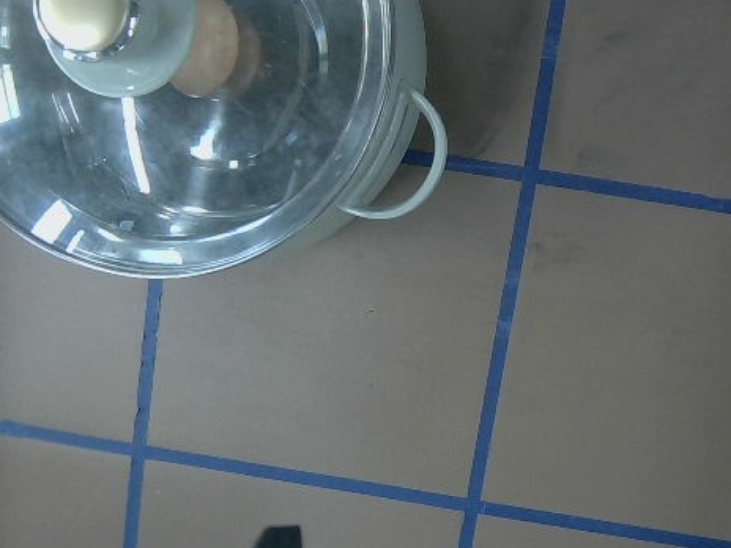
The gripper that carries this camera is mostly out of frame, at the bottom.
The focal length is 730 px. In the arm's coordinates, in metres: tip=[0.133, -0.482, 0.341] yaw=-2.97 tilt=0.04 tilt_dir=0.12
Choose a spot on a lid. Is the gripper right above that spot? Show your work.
Lid: pixel (273, 128)
Where the gripper would land: (506, 307)
Error right in the image ≈ -0.132 m
Error up in the image ≈ 0.116 m
Image right, in the arm's axes = (cos(yaw), sin(yaw)) = (cos(-2.97), sin(-2.97)) = (-0.985, -0.171)
Image up, in the arm's axes = (-sin(yaw), cos(yaw)) = (0.171, -0.985)
Move = error right × image right + error up × image up = -0.132 × (-0.985, -0.171) + 0.116 × (0.171, -0.985) = (0.150, -0.092) m
Target = tip + move = (0.133, -0.482) + (0.150, -0.092) = (0.283, -0.574) m
Length of the move = √(0.150² + (-0.092)²) = 0.176 m
Lined up (within 0.02 m)? 0.176 ≥ 0.02, so no
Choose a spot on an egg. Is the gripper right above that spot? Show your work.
Egg: pixel (210, 46)
Where the gripper would land: (506, 307)
Error right in the image ≈ -0.158 m
Error up in the image ≈ 0.159 m
Image right, in the arm's axes = (cos(yaw), sin(yaw)) = (cos(-2.97), sin(-2.97)) = (-0.985, -0.171)
Image up, in the arm's axes = (-sin(yaw), cos(yaw)) = (0.171, -0.985)
Move = error right × image right + error up × image up = -0.158 × (-0.985, -0.171) + 0.159 × (0.171, -0.985) = (0.183, -0.130) m
Target = tip + move = (0.133, -0.482) + (0.183, -0.130) = (0.316, -0.612) m
Length of the move = √(0.183² + (-0.130)²) = 0.224 m
Lined up (within 0.02 m)? 0.224 ≥ 0.02, so no
